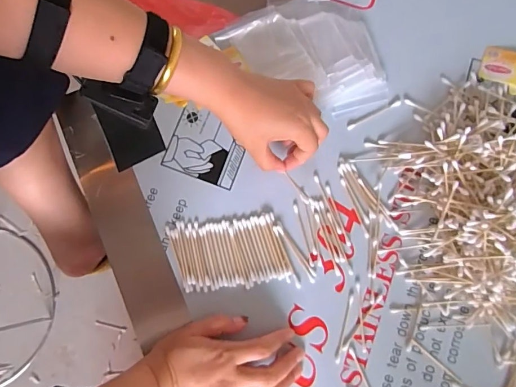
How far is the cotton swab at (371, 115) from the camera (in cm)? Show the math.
Opposite edges: (346, 127), (401, 100)
Real span ~ 7.4 cm
Span in the image = sqrt((401 - 346)**2 + (127 - 100)**2) = 61 px
Focal length ~ 400 px
Depth = focal length * real span / span in the image = 400 * 7.4 / 61 = 48.5 cm
